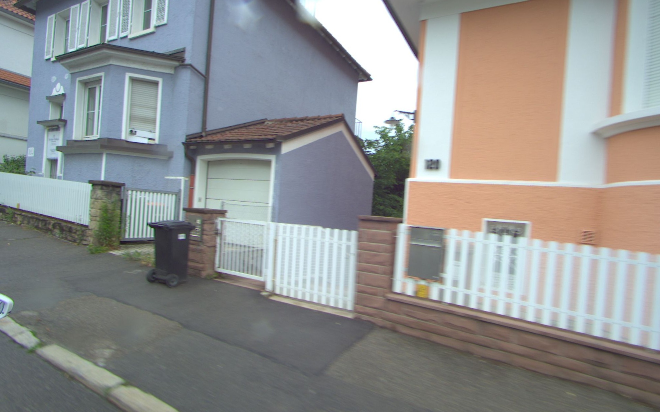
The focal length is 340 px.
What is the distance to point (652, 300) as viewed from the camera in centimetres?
343

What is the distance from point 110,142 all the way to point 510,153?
912 cm

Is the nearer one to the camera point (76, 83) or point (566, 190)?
point (566, 190)

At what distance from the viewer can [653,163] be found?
401 centimetres

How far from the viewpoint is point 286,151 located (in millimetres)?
7673

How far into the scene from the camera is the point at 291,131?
8394 millimetres

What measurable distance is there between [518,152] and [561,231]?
126 cm

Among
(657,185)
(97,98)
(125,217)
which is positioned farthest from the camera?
(97,98)

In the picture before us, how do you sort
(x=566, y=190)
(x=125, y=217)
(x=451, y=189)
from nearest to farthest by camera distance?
(x=566, y=190) → (x=451, y=189) → (x=125, y=217)

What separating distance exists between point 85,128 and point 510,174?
10822mm

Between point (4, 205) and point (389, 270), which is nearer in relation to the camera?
point (389, 270)

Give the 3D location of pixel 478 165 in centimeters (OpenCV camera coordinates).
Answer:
(236, -77, 546)

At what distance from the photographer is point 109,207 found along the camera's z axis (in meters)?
7.09

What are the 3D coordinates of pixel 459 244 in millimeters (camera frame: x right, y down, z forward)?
(1445, 318, 3836)

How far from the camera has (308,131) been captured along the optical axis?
27.4 feet

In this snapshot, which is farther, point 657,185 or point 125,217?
point 125,217

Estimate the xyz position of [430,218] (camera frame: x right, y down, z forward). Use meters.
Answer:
(1.68, 0.05, 5.71)

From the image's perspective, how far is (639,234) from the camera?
406 cm

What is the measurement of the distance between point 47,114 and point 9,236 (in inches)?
281

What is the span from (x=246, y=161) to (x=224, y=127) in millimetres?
2015

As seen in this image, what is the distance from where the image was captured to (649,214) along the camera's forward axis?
399 cm

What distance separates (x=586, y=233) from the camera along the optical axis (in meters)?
4.70

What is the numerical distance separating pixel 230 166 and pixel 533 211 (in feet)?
22.3
